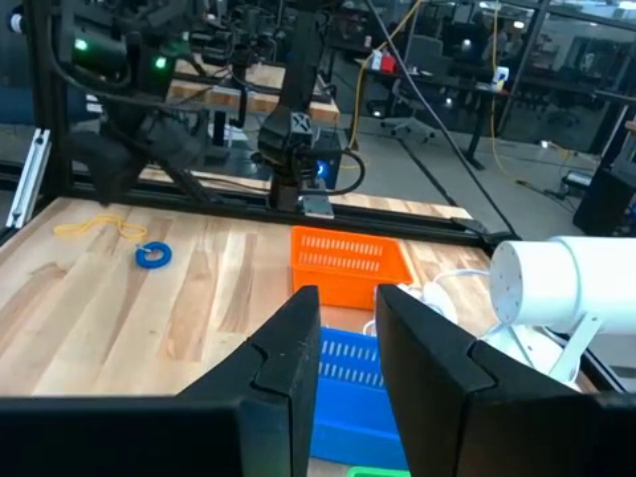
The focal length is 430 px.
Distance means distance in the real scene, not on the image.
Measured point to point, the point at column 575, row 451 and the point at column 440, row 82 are 4094 millimetres apart.
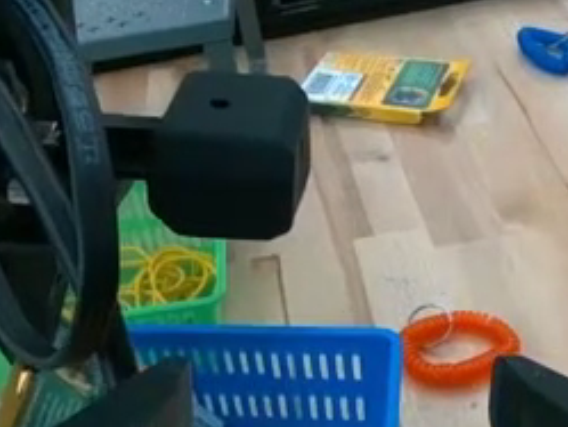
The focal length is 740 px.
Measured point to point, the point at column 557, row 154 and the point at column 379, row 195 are 116 millimetres apart.
